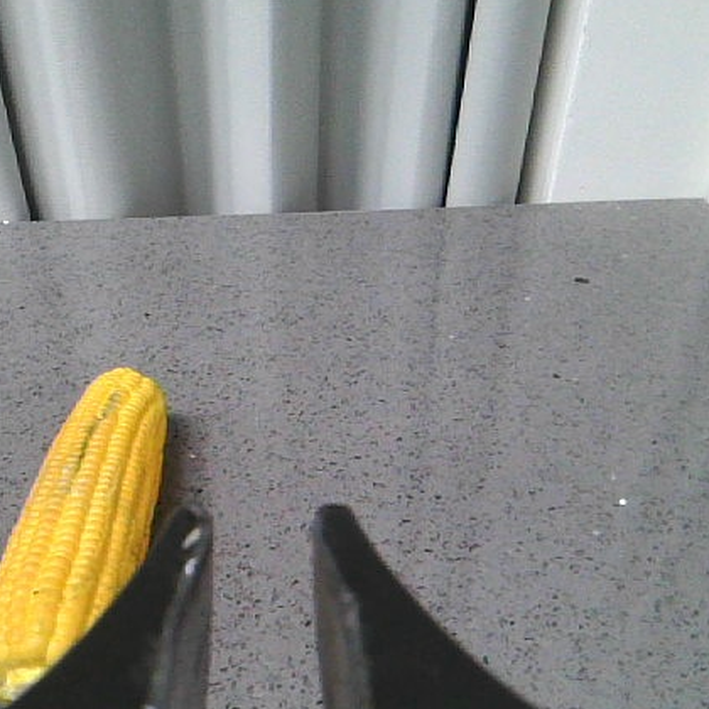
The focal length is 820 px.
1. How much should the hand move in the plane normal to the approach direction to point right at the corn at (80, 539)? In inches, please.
It's 2.4 inches to the left and 3.7 inches down.
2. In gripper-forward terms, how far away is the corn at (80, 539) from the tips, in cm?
About 14.4 centimetres.
